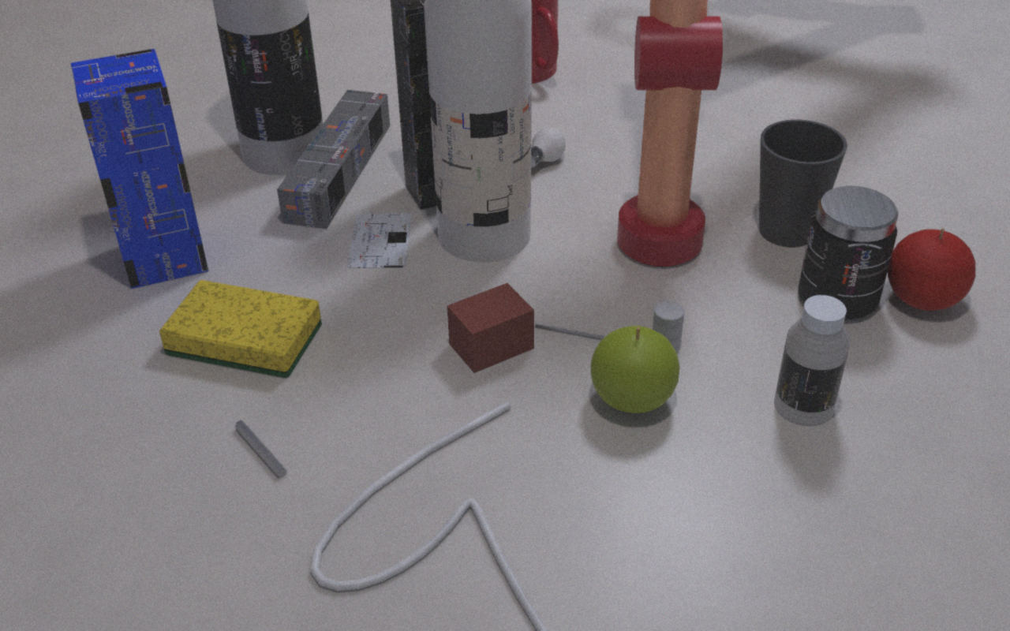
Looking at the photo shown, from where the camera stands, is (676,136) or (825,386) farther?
(676,136)

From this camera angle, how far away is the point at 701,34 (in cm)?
90.5

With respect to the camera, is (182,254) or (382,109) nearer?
(182,254)

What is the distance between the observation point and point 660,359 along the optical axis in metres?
0.851

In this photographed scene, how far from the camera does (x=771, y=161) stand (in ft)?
3.279

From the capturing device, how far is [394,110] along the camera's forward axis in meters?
1.256

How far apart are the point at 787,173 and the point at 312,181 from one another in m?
0.439

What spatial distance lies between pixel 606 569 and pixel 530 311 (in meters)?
0.234

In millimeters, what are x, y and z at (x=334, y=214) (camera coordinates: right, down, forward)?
(-166, -98, 1096)

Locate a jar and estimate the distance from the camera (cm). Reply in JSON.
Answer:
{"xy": [850, 248], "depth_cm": 91.7}

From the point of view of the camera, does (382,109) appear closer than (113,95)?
No

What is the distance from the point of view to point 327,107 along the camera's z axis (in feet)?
4.144

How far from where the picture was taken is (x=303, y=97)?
111.8 centimetres

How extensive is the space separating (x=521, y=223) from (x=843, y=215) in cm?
28.4

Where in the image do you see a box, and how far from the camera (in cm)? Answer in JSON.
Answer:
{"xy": [140, 166], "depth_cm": 94.7}

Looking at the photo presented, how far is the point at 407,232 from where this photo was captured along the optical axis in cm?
107.7

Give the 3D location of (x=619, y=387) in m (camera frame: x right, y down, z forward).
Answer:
(0.086, 0.054, 0.851)

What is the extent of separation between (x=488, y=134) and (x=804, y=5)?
26.79 inches

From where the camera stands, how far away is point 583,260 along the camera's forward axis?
1.040 meters
